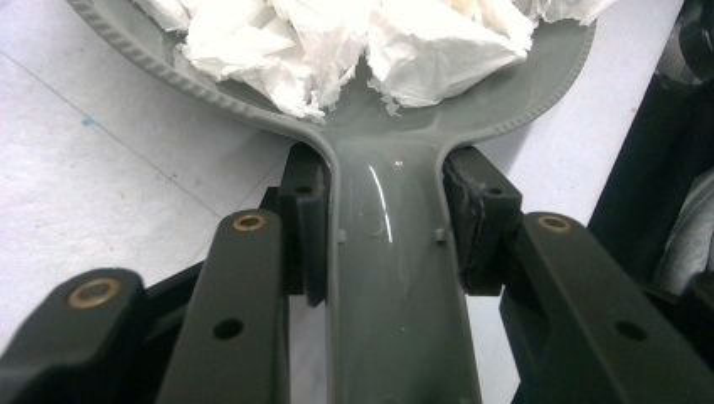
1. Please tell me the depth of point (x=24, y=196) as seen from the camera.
Around 10 cm
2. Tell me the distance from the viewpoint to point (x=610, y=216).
Around 24 cm
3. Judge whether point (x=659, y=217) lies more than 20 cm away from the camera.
Yes
